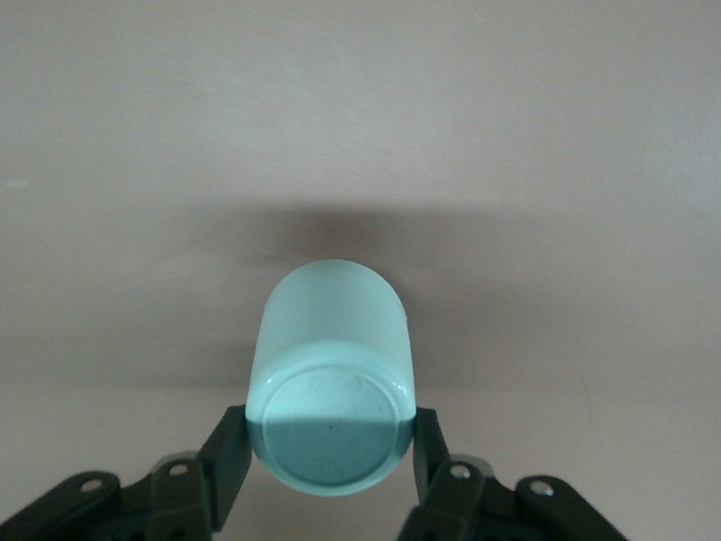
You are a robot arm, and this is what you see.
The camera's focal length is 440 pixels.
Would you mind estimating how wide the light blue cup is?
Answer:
5.4 cm
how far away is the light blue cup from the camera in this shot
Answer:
13.8 cm
